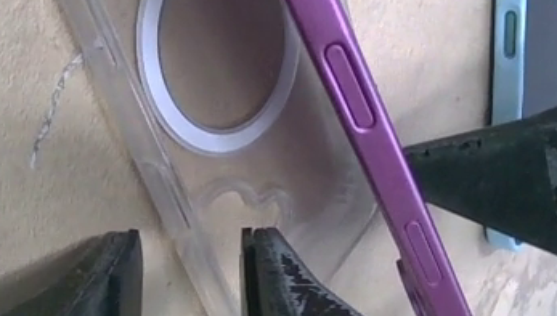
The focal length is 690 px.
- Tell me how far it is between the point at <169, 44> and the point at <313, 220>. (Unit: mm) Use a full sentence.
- Measured in 3D, the distance from the point at <169, 44> to the point at <313, 220> is 79mm.
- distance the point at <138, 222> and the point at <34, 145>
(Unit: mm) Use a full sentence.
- The vector from the point at <138, 222> to the point at <34, 145> has a length of 33mm.
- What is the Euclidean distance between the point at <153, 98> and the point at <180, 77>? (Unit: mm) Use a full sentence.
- The direct distance between the point at <153, 98> and the point at <180, 77> works out to 9mm.
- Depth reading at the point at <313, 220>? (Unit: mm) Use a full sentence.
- The distance between the lens and the point at <313, 220> is 207mm.
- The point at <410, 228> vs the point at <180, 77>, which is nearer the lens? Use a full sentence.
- Depth-wise, of the point at <410, 228> and the point at <180, 77>, the nearer is the point at <410, 228>.
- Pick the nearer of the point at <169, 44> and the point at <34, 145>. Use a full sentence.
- In the depth comparison of the point at <169, 44> and the point at <34, 145>, the closer one is the point at <34, 145>.
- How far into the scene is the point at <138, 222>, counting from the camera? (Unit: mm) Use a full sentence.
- The point at <138, 222> sits 154mm from the camera.
